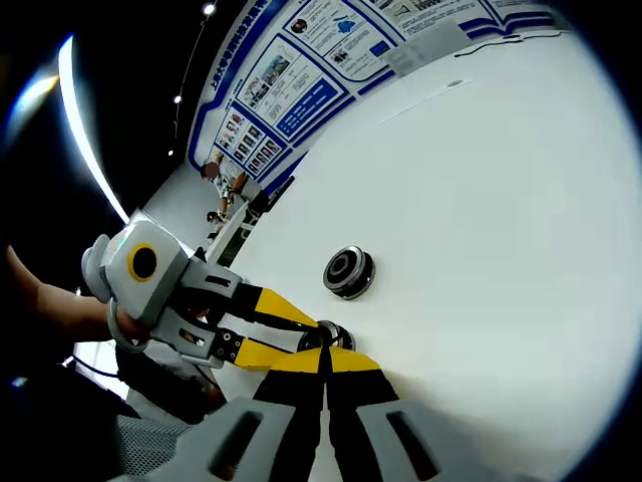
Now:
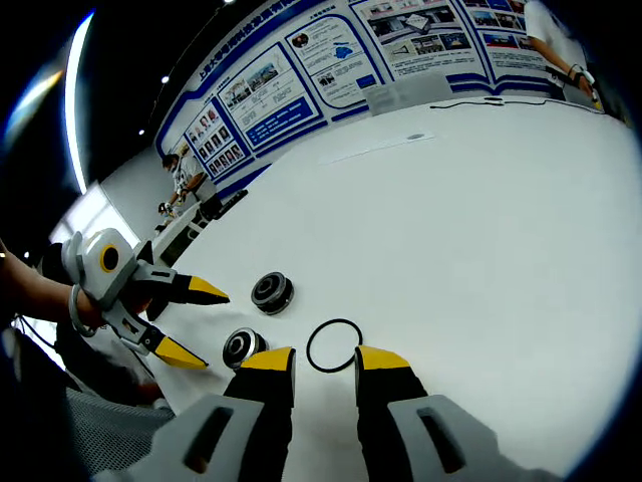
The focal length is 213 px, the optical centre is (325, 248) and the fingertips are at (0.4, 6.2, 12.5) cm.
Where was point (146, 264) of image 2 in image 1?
[200, 262]
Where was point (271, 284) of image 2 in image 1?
[347, 262]
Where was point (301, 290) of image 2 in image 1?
[384, 264]
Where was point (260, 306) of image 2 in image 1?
[337, 291]
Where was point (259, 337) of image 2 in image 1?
[340, 329]
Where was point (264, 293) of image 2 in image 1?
[339, 274]
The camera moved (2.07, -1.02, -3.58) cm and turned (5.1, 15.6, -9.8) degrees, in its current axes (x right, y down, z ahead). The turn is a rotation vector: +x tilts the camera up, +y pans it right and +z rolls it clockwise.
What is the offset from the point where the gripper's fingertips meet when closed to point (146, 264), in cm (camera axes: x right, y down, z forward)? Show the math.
In image 1: (200, 262)
Lens distortion: too large to triangulate
Depth by eye ≈ 19.2 cm
Right of the camera ≈ -21.7 cm
Down from the camera ≈ 2.0 cm
From the fingertips = (right, down, depth) - fingertips = (-21.7, 2.0, 19.2) - (0.4, 6.2, 12.5) = (-22.1, -4.2, 6.7) cm
If I closed now, would that point be between the fingertips? no
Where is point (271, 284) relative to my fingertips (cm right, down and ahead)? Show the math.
In image 1: (347, 262)
Lens distortion: too large to triangulate
Depth by eye ≈ 20.1 cm
Right of the camera = (x - centre x) × depth / focal length = (271 - 325) × 20.1 / 213 = -5.1 cm
Down from the camera = (y - centre y) × depth / focal length = (284 - 248) × 20.1 / 213 = 3.4 cm
From the fingertips = (right, down, depth) - fingertips = (-5.1, 3.4, 20.1) - (0.4, 6.2, 12.5) = (-5.5, -2.8, 7.6) cm
If I closed now, would that point be between the fingertips? no
